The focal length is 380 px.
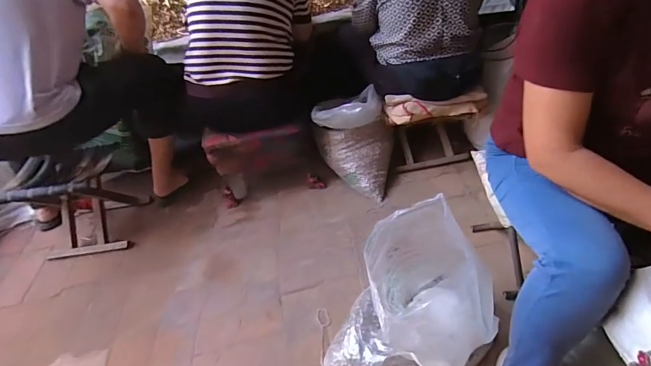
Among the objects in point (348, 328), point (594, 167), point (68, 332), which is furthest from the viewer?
point (68, 332)

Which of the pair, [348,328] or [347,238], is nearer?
[348,328]

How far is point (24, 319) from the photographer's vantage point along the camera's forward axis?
1144 millimetres

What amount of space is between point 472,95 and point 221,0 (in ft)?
2.700

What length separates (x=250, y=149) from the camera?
4.132 ft

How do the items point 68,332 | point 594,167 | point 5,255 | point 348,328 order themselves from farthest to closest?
point 5,255
point 68,332
point 348,328
point 594,167

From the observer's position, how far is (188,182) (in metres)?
1.535

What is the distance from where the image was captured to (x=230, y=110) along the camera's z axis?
1257 mm

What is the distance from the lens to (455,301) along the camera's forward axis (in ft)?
2.175

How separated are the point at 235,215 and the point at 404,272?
67.7 cm

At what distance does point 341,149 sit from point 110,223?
815 millimetres

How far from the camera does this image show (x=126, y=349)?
1044mm

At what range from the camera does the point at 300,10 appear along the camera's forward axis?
1.190 m

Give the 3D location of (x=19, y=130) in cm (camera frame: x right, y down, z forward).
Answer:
(-75.6, -13.3, 101.2)

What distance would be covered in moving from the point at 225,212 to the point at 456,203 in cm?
79.9

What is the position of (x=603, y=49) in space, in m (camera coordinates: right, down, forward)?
(0.411, -0.197, 0.513)

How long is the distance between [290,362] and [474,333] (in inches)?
18.30

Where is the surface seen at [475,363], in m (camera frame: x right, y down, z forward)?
(0.350, 0.417, 0.861)

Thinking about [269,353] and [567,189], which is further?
[269,353]

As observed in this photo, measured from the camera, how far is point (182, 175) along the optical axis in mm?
1516

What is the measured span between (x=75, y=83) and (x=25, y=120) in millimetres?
173

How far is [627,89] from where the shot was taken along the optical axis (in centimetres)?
53.9

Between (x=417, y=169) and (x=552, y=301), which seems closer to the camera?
(x=552, y=301)
